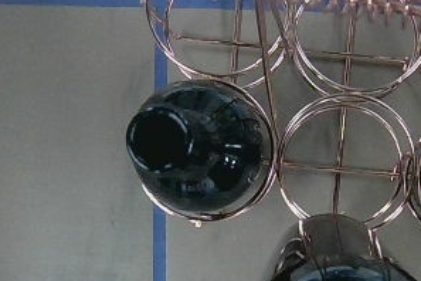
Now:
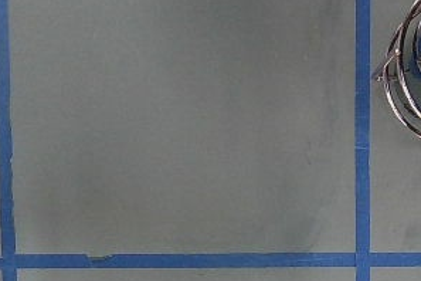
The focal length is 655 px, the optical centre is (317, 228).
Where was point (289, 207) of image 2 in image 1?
[94, 263]
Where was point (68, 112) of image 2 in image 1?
out of view
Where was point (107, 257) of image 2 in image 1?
out of view
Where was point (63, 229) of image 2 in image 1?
out of view
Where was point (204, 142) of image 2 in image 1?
[19, 204]
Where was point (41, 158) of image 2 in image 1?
out of view
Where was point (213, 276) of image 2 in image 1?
out of view
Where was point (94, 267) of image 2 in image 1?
out of view
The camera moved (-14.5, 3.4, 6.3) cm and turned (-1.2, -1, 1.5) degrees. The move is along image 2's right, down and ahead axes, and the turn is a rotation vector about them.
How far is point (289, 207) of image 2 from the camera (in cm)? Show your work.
Match in image 1: (94, 263)
Lens distortion: small
Without the rotation = (94, 263) rotated by (1.2, 1, -1.5) degrees = (108, 255)
Parallax in x = 108 - 289 = -181 px
Pixels from centre = 108 - 317 = -209 px
Depth = (focal length · move right - pixels from centre · move ahead) / parallax = (655 · (-14.5) - (-209) · 6.3) / (-181) = (-9497.5 - (-1316.7)) / (-181) = -8180.8 / (-181) = 45.2 cm
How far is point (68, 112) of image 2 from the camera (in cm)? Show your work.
Match in image 1: out of view, so can't triangulate
Estimated depth ≈ 44.3 cm
